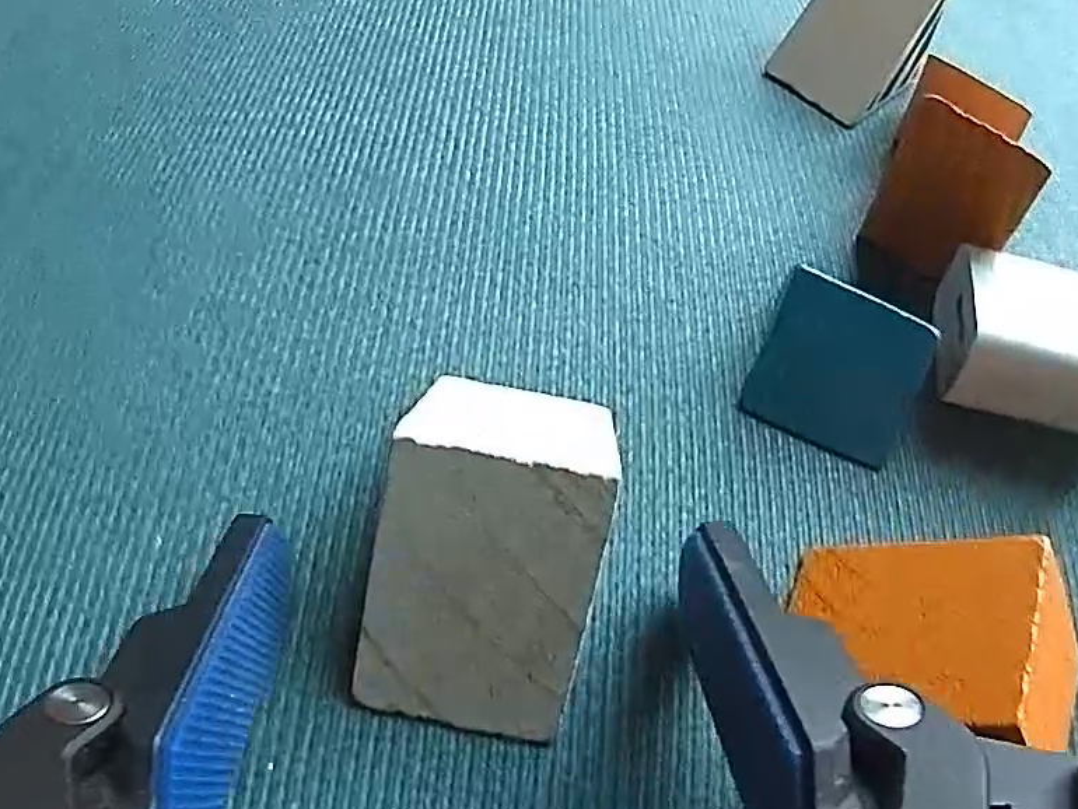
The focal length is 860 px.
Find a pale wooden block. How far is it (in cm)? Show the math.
Position in the image: (493, 553)
Edges: (372, 536), (596, 581)
Size in the image = sqrt((596 - 372)**2 + (581 - 536)**2) = 228 px
Physical size ~ 2.9 cm
Depth = focal length * physical size / size in the image = 860 * 2.9 / 228 = 10.9 cm
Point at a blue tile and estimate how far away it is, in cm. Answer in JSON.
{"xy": [836, 364], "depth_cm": 13.9}
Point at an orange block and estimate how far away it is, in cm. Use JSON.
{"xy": [955, 630], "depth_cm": 9.8}
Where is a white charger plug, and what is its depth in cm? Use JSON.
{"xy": [1046, 364], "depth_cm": 13.0}
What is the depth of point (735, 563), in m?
0.103
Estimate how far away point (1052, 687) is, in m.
0.094
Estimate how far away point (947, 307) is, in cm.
15.1
